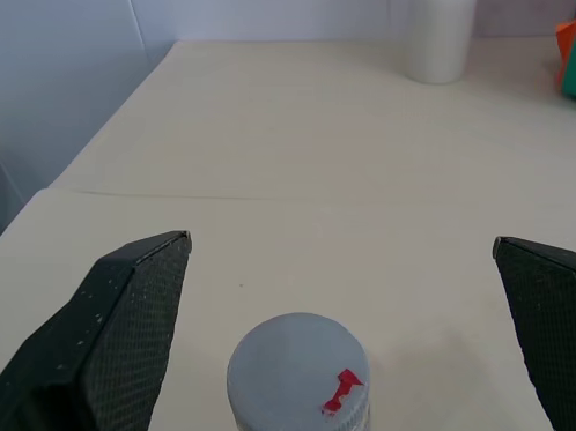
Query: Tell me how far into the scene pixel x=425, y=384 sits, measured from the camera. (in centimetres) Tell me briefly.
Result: Roughly 25 centimeters from the viewpoint.
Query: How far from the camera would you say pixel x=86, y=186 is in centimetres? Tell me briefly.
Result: Roughly 45 centimeters.
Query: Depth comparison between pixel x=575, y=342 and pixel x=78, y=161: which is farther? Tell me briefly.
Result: Pixel x=78, y=161.
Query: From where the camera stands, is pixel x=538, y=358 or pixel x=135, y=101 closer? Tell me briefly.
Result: Pixel x=538, y=358, it seems.
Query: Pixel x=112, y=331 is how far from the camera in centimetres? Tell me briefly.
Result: Close to 7 centimeters.
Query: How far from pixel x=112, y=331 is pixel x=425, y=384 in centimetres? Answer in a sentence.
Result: It's about 22 centimeters.
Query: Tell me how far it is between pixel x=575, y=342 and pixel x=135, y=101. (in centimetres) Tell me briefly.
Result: Close to 60 centimeters.
